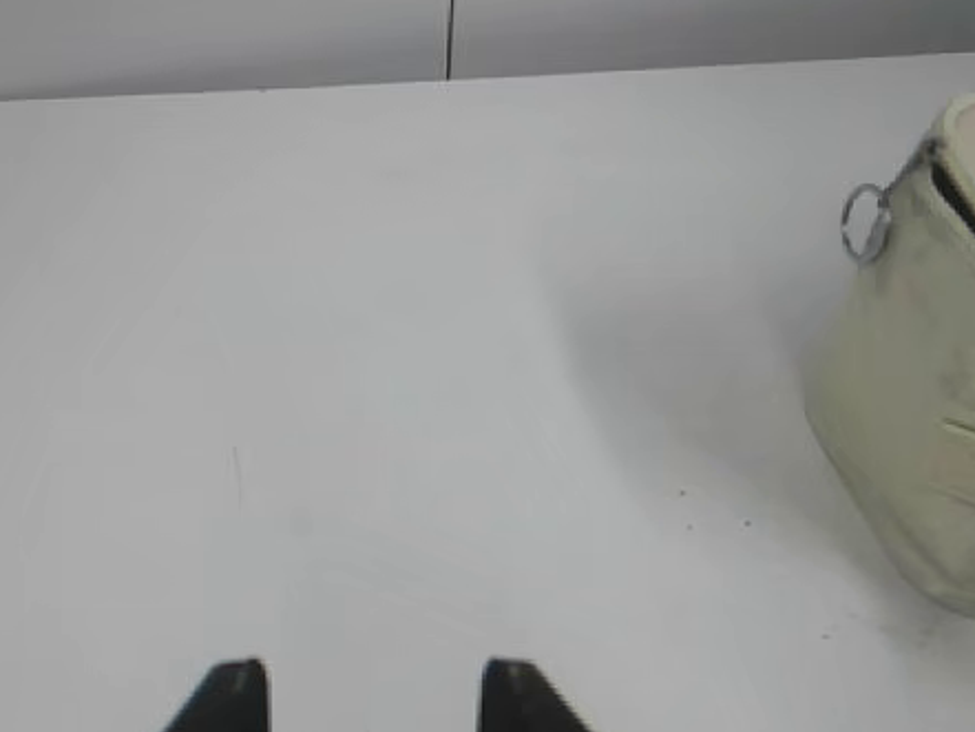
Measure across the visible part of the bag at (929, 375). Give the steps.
Physical size ≈ 17.5 cm
Endpoints: (929, 133), (929, 593)
Size in pixels = 593 - 133 = 460 px
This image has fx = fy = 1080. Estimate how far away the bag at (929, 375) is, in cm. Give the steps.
Distance = focal length × physical size / size in pixels = 1080 × 17.5 / 460 = 41.1 cm
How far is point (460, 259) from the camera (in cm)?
58.9
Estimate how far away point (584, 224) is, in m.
0.606
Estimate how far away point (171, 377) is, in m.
0.533
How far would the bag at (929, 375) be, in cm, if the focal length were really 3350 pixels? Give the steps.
Distance = focal length × physical size / size in pixels = 3350 × 17.5 / 460 = 127.4 cm
